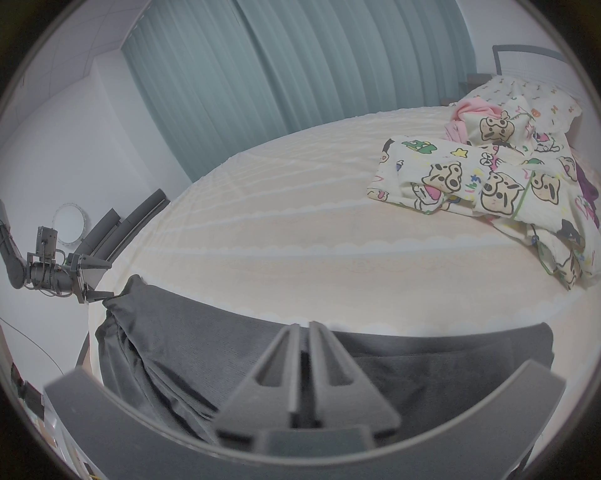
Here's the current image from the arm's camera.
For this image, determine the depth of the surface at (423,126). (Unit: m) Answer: about 0.349 metres
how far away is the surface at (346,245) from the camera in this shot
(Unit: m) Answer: about 0.155 metres
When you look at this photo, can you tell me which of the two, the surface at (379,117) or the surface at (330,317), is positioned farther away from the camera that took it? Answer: the surface at (379,117)
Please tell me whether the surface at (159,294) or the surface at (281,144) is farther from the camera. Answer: the surface at (281,144)
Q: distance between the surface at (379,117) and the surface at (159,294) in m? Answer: about 0.987 metres
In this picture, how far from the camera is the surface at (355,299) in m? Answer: about 0.115 metres
